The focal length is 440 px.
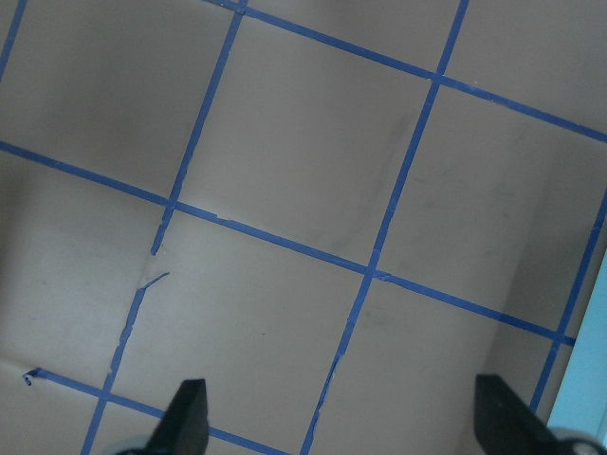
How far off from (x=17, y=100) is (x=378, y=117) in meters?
0.424

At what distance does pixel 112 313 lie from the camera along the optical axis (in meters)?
0.518

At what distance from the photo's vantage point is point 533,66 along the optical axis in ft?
1.687

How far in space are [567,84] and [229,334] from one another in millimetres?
497

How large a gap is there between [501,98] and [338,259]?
27.0 centimetres

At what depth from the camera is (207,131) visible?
1.685ft

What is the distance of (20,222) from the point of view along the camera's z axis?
20.26 inches

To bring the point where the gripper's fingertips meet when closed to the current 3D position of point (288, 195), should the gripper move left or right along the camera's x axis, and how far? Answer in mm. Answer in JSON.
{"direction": "left", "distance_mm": 35}

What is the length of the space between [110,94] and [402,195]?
1.189ft

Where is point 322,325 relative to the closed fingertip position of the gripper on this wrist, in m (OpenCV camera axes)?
(0.005, 0.060, 0.360)

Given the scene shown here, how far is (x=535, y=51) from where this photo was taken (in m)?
0.514

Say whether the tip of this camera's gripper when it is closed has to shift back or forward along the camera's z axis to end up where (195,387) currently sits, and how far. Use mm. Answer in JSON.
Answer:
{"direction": "back", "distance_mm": 23}

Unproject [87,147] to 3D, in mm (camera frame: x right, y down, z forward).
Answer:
(-260, -90, 513)

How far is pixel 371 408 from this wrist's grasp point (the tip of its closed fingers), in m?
0.401

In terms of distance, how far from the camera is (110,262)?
1.694ft

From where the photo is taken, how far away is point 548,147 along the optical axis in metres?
0.516

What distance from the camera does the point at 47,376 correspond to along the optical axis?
0.518 meters

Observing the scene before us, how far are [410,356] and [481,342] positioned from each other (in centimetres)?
8.6

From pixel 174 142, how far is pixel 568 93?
1.536 ft

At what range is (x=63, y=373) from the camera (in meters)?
0.519

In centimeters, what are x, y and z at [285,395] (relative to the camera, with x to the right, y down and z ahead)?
(-2.9, 20.4, 52.1)

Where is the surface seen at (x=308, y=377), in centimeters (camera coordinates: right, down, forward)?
(-0.1, 18.2, 52.1)
